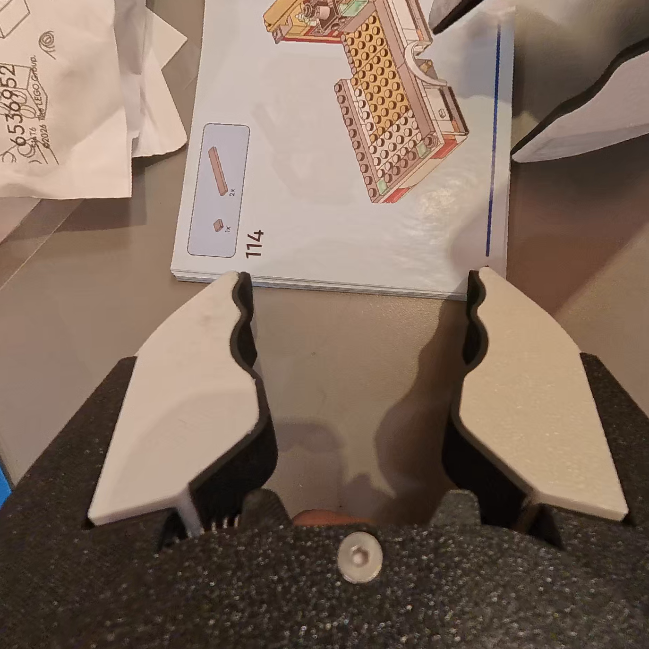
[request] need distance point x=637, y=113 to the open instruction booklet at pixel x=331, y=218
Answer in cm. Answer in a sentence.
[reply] Point x=637, y=113 and the open instruction booklet at pixel x=331, y=218 sit about 10.3 cm from each other.
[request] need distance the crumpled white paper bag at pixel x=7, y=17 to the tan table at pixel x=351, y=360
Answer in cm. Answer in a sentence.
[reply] The crumpled white paper bag at pixel x=7, y=17 and the tan table at pixel x=351, y=360 sit about 15.9 cm from each other.
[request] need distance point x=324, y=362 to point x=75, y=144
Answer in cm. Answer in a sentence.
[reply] Point x=324, y=362 and point x=75, y=144 sit about 11.7 cm from each other.
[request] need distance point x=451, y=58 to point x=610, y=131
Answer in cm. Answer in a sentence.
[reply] Point x=451, y=58 and point x=610, y=131 sit about 7.1 cm from each other.
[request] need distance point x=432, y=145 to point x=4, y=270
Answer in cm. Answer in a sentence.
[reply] Point x=432, y=145 and point x=4, y=270 sit about 17.8 cm from each other.
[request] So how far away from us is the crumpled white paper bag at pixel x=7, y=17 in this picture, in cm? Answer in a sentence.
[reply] Measured from the camera, the crumpled white paper bag at pixel x=7, y=17 is 12.6 cm away.
